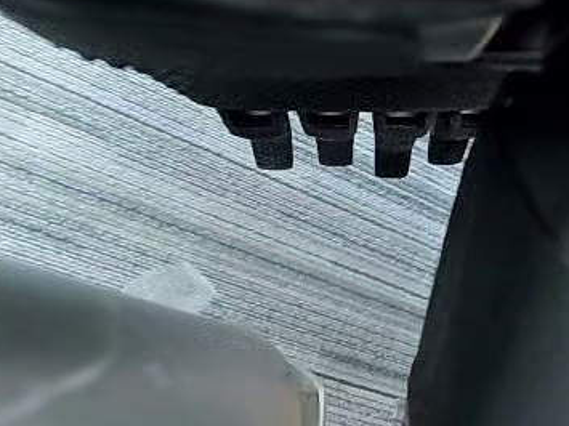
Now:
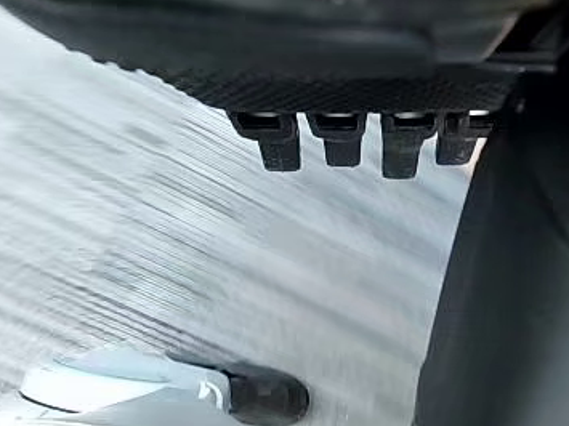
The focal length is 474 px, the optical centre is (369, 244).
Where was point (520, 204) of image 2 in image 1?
on the gripper
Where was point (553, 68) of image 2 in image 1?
on the gripper
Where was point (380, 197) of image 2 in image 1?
hidden
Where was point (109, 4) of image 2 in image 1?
on the gripper
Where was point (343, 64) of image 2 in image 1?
on the gripper
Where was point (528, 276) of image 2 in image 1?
on the gripper
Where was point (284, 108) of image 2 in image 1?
on the gripper
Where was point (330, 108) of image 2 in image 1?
on the gripper
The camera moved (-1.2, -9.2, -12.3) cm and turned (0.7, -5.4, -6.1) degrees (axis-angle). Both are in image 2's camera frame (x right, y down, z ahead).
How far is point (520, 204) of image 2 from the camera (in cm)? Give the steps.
Match in image 1: it moves with the camera, so can't triangulate
Estimated depth ~ 4.9 cm
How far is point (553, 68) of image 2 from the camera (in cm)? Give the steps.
Match in image 1: it moves with the camera, so can't triangulate
Estimated depth ~ 5.2 cm
